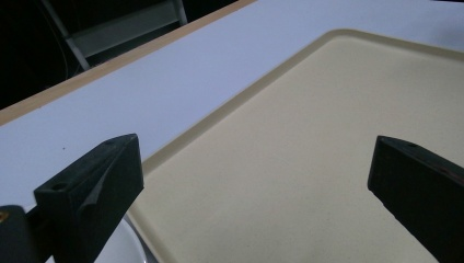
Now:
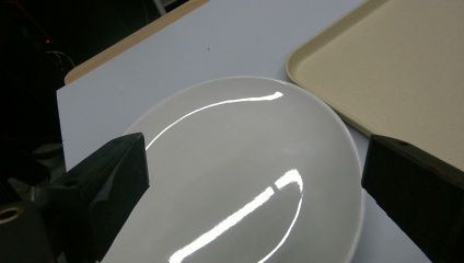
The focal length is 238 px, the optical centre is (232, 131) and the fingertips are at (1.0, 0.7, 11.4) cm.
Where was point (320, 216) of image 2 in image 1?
out of view
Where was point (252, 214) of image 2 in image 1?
out of view
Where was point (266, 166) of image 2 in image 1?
out of view
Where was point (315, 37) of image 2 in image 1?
[162, 150]
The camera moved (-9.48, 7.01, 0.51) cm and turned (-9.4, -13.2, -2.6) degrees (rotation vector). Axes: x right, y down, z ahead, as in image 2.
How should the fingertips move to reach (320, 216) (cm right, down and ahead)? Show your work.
In image 1: out of view, so can't triangulate
Estimated depth ≈ 14.5 cm
Right of the camera = (x − centre x) × depth / focal length = (320 − 232) × 14.5 / 238 = 5.4 cm
Down from the camera = (y − centre y) × depth / focal length = (216 − 131) × 14.5 / 238 = 5.2 cm
Offset = (right, down, depth) − fingertips = (5.4, 5.2, 14.5) − (1.0, 0.7, 11.4) = (4.4, 4.5, 3.1) cm
Between the fingers? no
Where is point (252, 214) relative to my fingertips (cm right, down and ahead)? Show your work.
In image 1: out of view, so can't triangulate
Estimated depth ≈ 15.8 cm
Right of the camera = (x − centre x) × depth / focal length = (252 − 232) × 15.8 / 238 = 1.3 cm
Down from the camera = (y − centre y) × depth / focal length = (214 − 131) × 15.8 / 238 = 5.5 cm
Offset = (right, down, depth) − fingertips = (1.3, 5.5, 15.8) − (1.0, 0.7, 11.4) = (0.3, 4.8, 4.4) cm
Between the fingers? no
